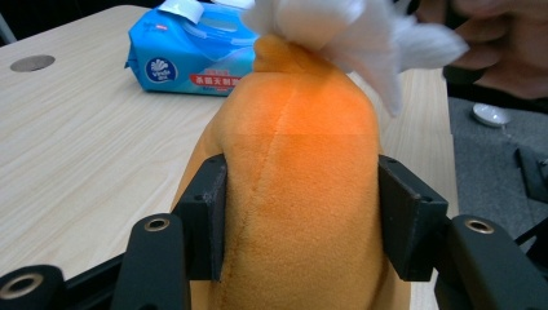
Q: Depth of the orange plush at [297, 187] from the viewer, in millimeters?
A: 83 mm.
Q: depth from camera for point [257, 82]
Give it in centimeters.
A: 10.7 cm.
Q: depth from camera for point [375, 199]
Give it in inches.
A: 3.5 in.
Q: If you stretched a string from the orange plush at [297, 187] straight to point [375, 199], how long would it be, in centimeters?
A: 2.6 cm.
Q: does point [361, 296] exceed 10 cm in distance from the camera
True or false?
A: False.
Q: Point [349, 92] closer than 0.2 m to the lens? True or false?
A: True.
